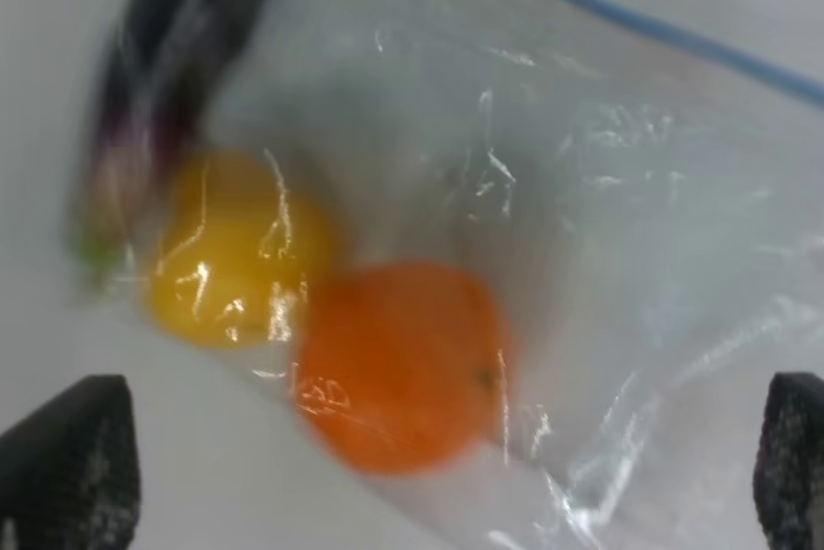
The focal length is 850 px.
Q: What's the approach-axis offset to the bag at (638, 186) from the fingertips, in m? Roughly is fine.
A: 0.19 metres
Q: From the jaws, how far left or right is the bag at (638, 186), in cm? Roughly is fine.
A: Right by 8 centimetres
